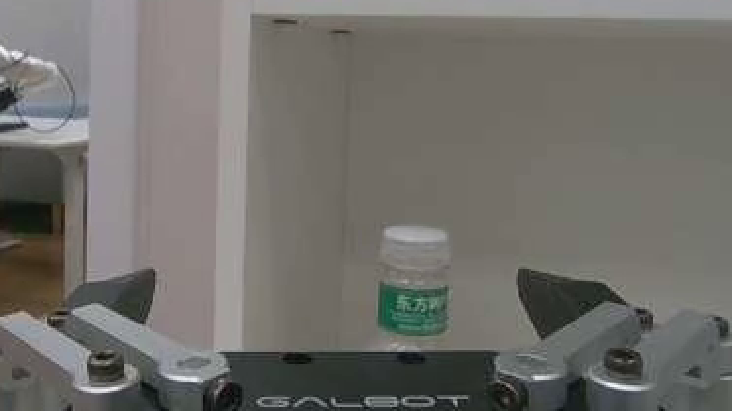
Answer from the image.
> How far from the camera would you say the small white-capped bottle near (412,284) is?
Around 435 mm.
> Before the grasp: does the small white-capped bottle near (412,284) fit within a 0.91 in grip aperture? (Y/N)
N
